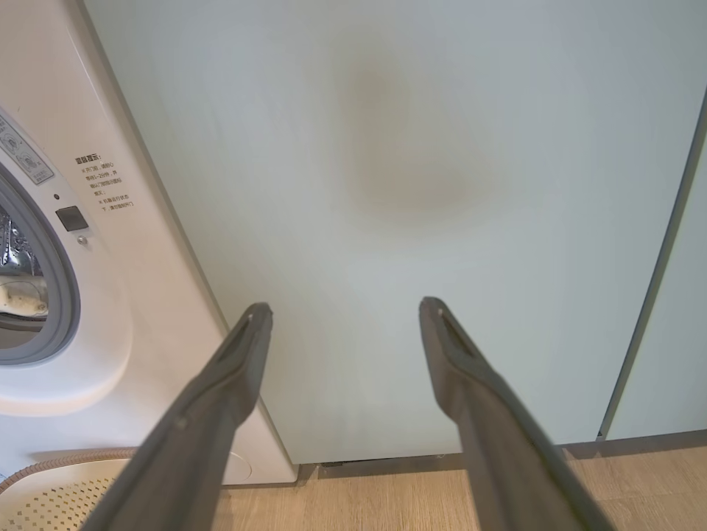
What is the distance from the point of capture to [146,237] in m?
0.31

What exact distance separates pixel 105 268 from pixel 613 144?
1.493 feet

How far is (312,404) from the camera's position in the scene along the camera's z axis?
0.43 meters

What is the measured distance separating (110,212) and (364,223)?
212mm

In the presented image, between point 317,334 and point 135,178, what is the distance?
0.703ft

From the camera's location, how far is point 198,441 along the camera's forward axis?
2.49 inches

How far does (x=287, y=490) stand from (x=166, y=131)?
1.771ft

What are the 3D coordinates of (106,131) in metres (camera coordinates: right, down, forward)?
(-0.183, -0.099, 0.258)

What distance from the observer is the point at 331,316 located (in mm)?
354

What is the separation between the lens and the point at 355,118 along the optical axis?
252 millimetres

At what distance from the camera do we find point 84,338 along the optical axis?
404mm

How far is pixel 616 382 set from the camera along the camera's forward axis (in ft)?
1.34

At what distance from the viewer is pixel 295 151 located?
10.41 inches

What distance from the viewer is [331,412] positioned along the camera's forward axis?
1.436ft

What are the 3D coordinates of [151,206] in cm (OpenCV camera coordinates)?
(-16.7, -4.8, 29.1)

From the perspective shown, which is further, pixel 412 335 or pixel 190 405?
pixel 412 335

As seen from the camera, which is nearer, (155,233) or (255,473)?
(155,233)

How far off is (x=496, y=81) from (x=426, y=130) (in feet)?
0.18

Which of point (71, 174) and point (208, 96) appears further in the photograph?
point (71, 174)

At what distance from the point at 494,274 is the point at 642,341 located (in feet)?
0.64

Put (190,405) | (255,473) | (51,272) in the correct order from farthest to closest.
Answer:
(255,473)
(51,272)
(190,405)

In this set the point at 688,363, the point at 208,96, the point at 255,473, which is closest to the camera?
the point at 208,96

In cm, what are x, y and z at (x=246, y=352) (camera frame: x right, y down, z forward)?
(-2.5, 2.0, 8.2)
